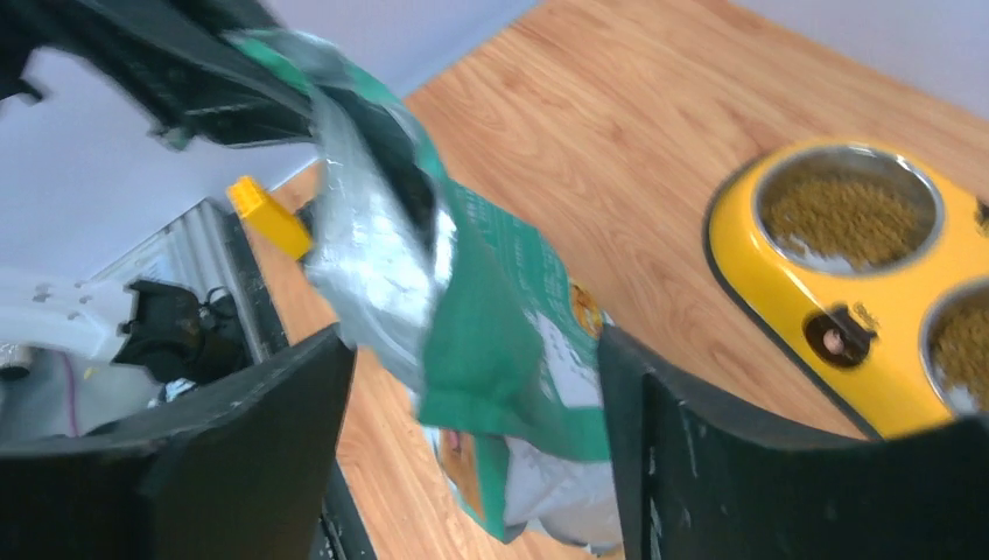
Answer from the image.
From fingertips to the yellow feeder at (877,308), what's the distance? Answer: 38.4 cm, roughly.
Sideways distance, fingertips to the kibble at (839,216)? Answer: 32.3 cm right.
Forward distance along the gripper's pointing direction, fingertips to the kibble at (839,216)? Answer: 25.1 cm ahead.
